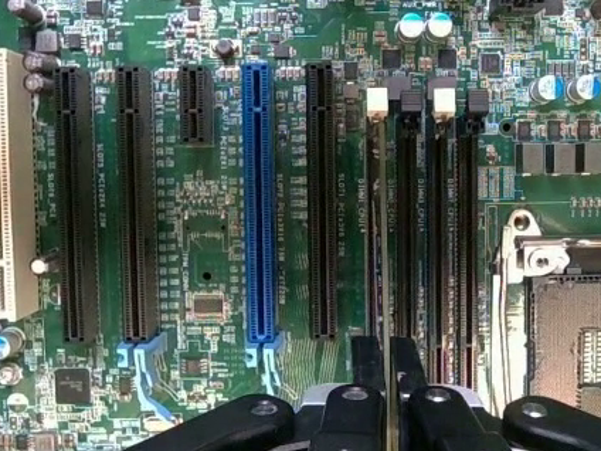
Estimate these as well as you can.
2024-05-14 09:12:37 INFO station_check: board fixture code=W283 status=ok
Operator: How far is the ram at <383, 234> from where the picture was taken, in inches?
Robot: 7.1 inches
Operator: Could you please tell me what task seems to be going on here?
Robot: A gripper seems to be working at the memory slots of a computer motherboard, perhaps to insert or remove a memory module.
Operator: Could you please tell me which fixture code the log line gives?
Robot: The code is W283.
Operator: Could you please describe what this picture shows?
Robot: The picture shows a green computer motherboard seen from above, with black, blue and cream-coloured slots, a processor socket on the right, and a black gripper reaching in from the bottom edge.
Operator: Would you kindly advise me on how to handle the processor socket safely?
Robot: Please avoid touching the contacts inside the socket, as they can be easily damaged or contaminated.
